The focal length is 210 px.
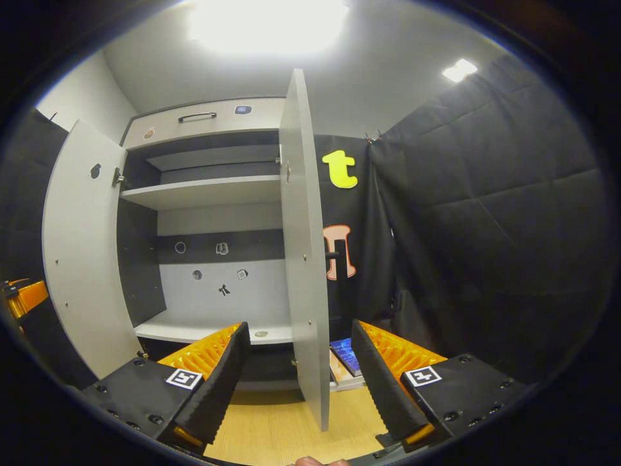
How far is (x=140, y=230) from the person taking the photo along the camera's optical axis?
1.551ft

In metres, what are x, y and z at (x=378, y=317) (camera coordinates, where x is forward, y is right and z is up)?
(1.040, 0.388, -0.536)

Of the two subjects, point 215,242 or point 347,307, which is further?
point 347,307

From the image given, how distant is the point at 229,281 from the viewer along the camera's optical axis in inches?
25.84

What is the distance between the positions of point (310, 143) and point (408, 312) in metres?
1.143

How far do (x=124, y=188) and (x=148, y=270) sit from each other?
0.306 m

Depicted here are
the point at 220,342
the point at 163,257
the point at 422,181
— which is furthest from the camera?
the point at 422,181

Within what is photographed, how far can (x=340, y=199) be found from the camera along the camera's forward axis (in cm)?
110.7

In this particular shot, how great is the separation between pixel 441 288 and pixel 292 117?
0.966 metres

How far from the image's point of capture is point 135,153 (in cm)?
38.4

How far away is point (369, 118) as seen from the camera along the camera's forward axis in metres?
1.222

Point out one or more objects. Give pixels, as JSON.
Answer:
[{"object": "dark handle", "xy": [334, 256]}]

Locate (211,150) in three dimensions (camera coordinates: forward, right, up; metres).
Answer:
(0.523, -0.289, 0.282)

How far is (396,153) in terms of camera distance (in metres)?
1.019

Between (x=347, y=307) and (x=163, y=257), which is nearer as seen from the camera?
(x=163, y=257)

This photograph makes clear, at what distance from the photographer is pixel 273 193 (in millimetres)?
565

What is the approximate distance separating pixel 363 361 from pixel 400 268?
1097mm

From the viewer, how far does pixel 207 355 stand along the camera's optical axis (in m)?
0.086
